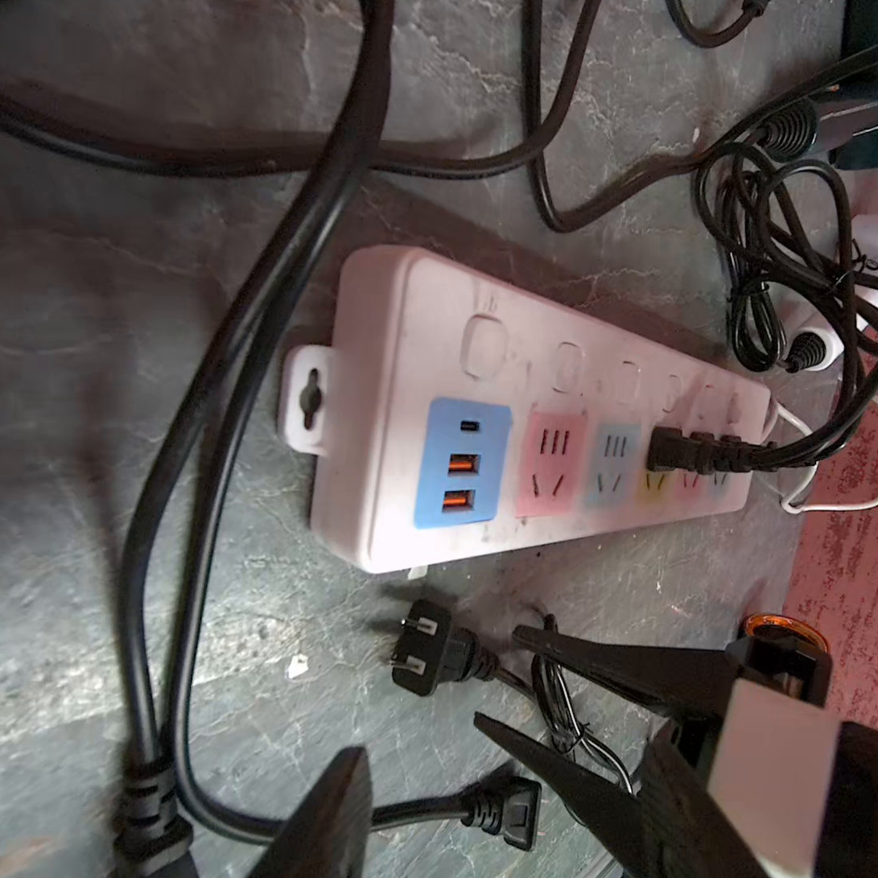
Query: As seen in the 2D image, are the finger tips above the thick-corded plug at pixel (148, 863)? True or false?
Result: True.
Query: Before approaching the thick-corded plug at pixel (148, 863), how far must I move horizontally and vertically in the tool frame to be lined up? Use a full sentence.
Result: To line the gripper up with the thick-corded plug at pixel (148, 863) in its own frame, it should move 3.3 inches to the left and 1.8 inches down.
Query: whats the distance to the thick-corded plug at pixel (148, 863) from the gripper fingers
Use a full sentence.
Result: From the fingertips, the distance to the thick-corded plug at pixel (148, 863) comes to 3.7 inches.
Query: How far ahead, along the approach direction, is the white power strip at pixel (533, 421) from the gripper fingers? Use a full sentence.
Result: The forward distance from the fingertips along the gripper's pointing direction to the white power strip at pixel (533, 421) is 4.0 inches.
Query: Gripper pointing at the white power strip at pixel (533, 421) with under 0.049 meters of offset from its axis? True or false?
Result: True.
